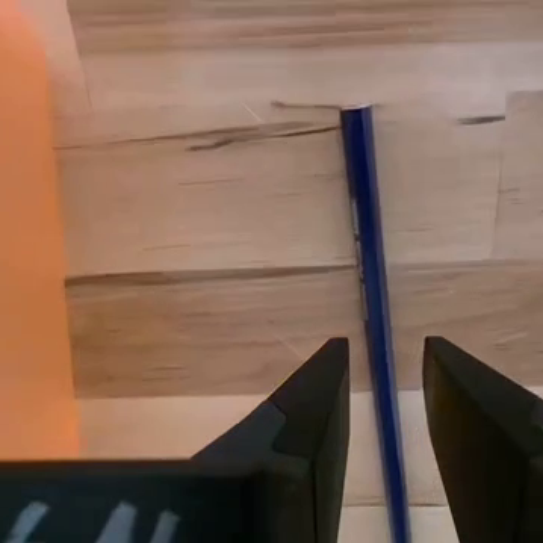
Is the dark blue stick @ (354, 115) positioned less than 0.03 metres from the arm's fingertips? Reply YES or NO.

NO

